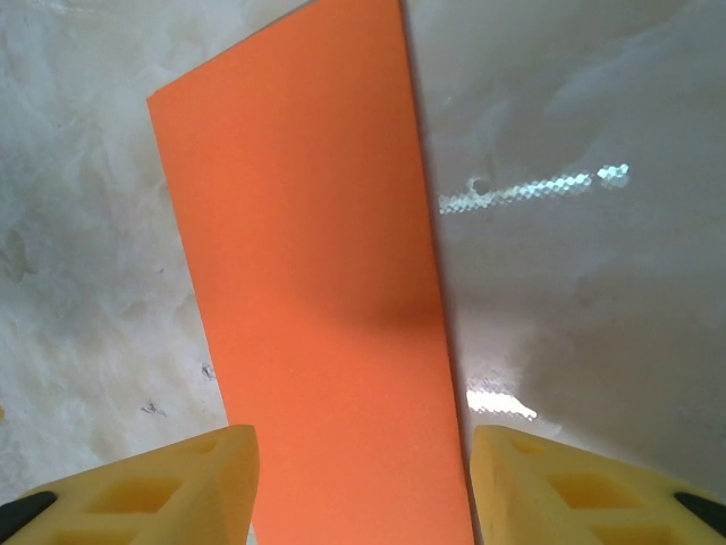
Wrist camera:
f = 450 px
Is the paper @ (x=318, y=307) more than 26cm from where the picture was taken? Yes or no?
No.
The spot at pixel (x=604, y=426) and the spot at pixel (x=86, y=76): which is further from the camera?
The spot at pixel (x=86, y=76) is the farther one.
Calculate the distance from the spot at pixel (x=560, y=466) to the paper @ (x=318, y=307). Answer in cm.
Around 7.3cm, point to point.
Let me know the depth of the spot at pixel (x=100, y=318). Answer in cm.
About 19.6cm.
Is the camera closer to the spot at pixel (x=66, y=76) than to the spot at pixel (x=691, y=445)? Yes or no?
No.
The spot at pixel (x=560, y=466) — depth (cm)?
Its depth is about 7.1cm.
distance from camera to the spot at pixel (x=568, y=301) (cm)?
Its depth is about 8.9cm.
